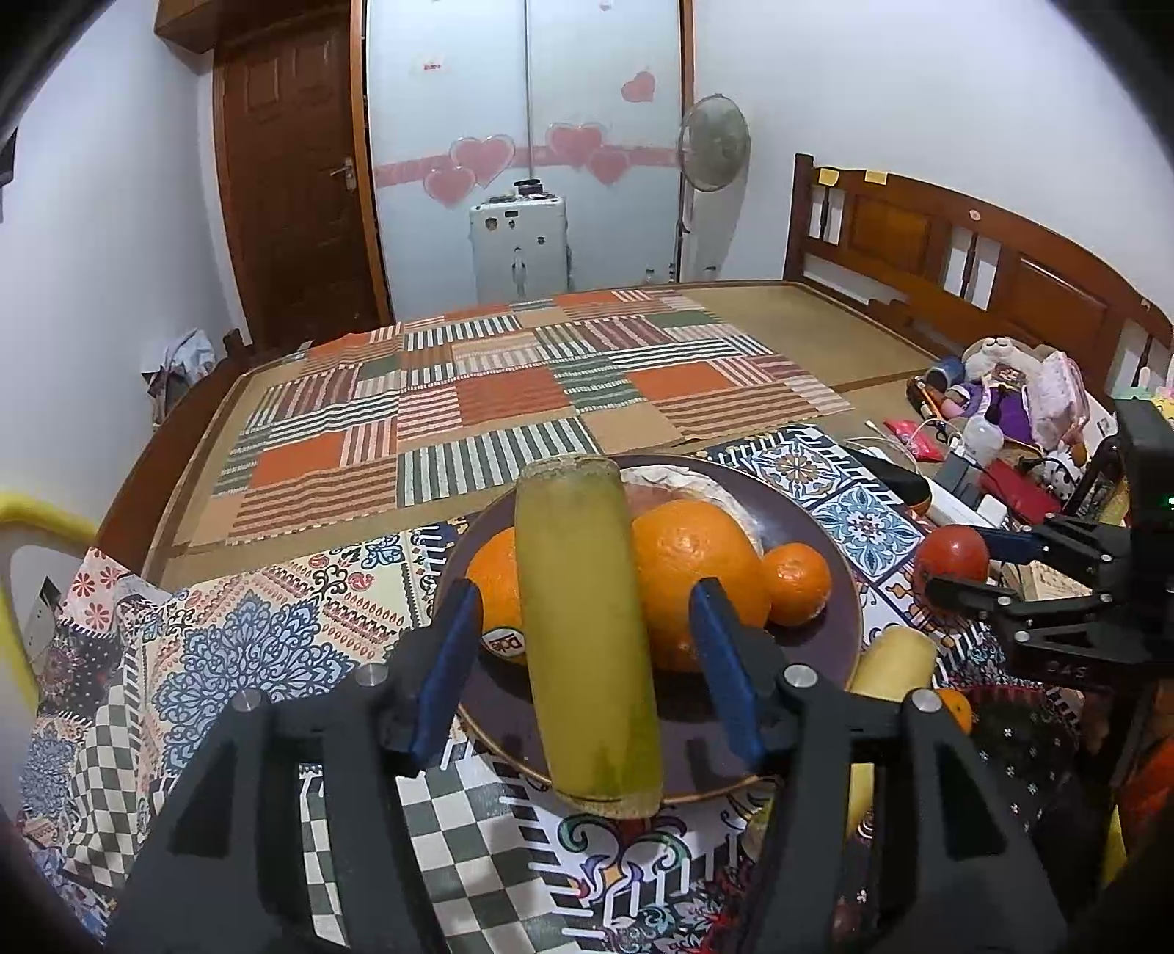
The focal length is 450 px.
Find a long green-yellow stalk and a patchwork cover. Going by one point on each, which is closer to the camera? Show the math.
Long green-yellow stalk: at (584, 632), depth ≈ 11.9 cm
Patchwork cover: at (514, 390), depth ≈ 78.4 cm
Depths: 11.9 < 78.4
Closer to the camera: long green-yellow stalk
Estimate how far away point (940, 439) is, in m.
0.656
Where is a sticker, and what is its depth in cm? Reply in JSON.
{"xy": [502, 641], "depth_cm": 15.4}
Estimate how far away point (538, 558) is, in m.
0.129
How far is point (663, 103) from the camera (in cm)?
159.1
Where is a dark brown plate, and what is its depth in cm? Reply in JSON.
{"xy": [844, 588], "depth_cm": 18.2}
